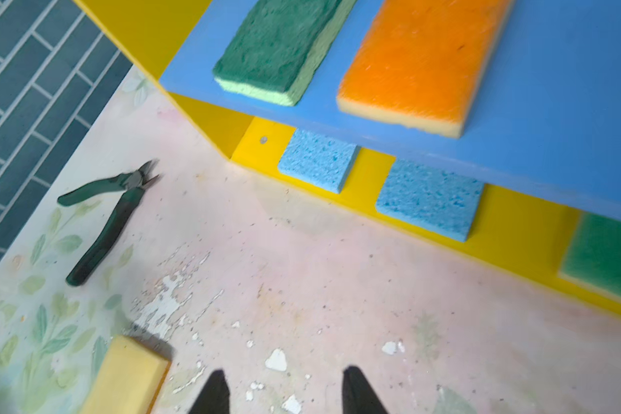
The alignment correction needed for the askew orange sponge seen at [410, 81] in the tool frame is 72mm to the right and 56mm up.
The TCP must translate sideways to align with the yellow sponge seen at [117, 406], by 158mm to the left.
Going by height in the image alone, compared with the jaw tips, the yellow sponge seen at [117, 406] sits lower.
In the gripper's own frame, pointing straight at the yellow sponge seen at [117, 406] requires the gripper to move down.
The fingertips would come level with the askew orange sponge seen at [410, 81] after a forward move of 125mm.
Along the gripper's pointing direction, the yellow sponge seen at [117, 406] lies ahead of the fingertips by 148mm.
